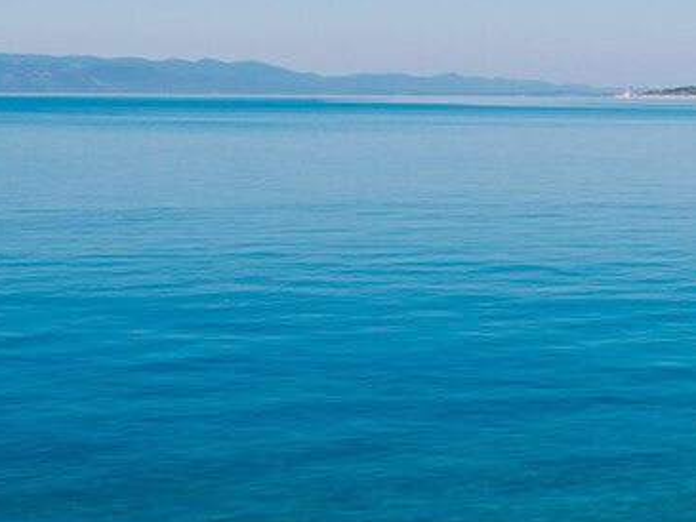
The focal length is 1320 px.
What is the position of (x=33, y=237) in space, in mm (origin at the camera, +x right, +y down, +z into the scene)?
(-13307, -957, 56882)

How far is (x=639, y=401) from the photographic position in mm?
29505

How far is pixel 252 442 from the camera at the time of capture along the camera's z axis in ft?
86.5

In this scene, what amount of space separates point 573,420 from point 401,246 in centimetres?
2645

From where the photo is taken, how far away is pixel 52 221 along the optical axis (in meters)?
62.7

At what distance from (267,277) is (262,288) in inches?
93.1

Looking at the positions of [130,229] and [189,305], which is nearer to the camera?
[189,305]

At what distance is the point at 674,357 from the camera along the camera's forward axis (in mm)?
33942

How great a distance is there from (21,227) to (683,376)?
36.6 metres

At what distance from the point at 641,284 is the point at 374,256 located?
11176 millimetres

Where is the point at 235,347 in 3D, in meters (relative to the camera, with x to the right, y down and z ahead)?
(-2.95, 2.32, 34.98)

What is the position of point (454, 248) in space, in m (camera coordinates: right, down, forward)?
(4.37, -0.48, 53.56)

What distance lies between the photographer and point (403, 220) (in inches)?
2513

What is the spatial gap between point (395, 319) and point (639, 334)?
7088 mm

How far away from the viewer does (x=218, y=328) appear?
122ft

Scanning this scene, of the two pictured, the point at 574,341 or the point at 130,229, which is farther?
the point at 130,229

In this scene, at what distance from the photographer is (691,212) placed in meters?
69.0

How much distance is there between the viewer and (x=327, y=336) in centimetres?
3633

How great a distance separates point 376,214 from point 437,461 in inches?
1647

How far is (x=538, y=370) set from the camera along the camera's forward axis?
32377 mm
